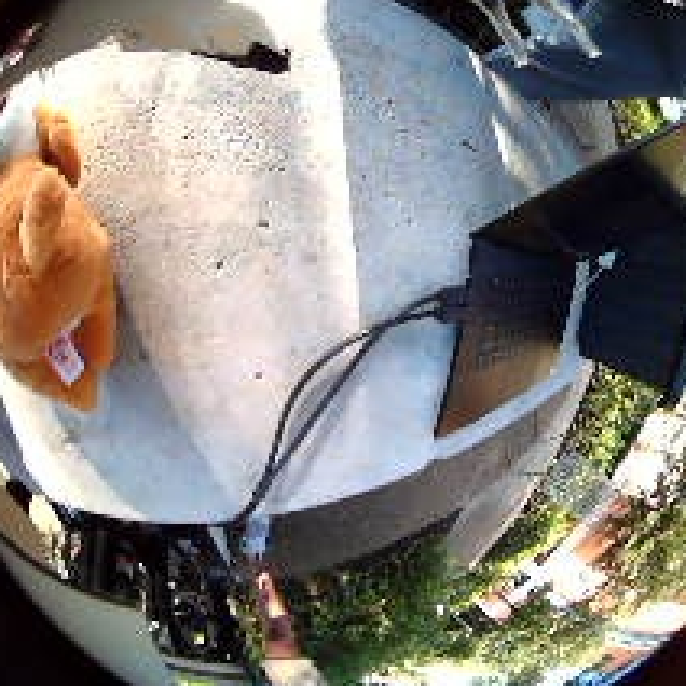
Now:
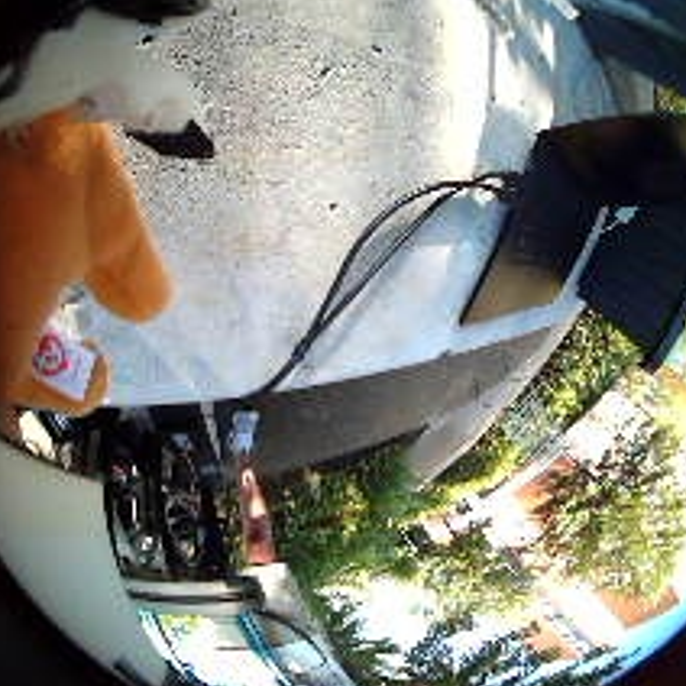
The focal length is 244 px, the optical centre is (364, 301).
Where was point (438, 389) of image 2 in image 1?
[463, 473]
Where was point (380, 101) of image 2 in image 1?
[279, 275]
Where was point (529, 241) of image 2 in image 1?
[492, 340]
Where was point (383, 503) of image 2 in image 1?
[423, 594]
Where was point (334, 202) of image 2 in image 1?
[260, 371]
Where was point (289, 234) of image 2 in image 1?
[226, 402]
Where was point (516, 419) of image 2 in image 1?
[558, 478]
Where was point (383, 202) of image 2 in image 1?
[308, 360]
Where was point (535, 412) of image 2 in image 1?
[577, 465]
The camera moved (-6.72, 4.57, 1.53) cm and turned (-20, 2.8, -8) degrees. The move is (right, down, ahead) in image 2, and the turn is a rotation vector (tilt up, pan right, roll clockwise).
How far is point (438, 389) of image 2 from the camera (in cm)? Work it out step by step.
Match in image 1: (463, 473)
Lens distortion: too large to triangulate
Depth by eye ≈ 168.2 cm
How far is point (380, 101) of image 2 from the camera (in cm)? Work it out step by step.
Match in image 1: (279, 275)
Lens distortion: too large to triangulate
Depth by eye ≈ 12.4 cm
